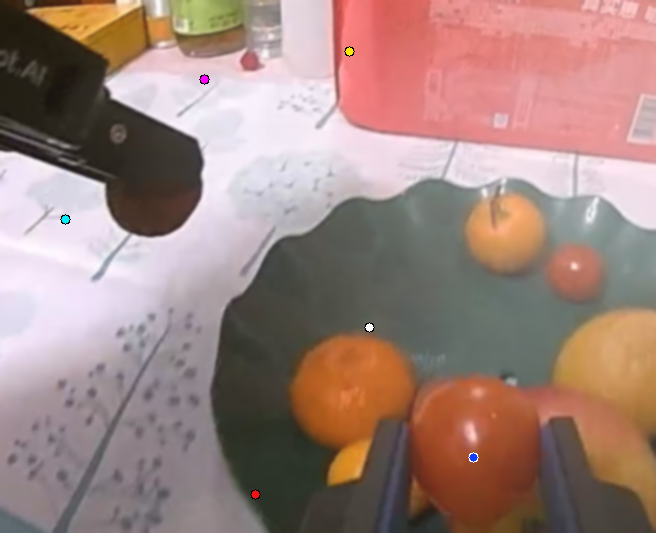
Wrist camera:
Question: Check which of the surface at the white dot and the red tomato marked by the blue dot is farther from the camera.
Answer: surface at the white dot

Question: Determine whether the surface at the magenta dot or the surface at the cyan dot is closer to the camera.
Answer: surface at the cyan dot

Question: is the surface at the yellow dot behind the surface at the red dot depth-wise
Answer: Yes

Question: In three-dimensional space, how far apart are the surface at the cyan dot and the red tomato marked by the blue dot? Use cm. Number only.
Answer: 33.4

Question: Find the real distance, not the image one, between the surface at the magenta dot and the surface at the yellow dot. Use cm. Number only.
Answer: 18.0

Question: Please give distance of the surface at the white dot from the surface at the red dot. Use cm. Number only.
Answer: 10.6

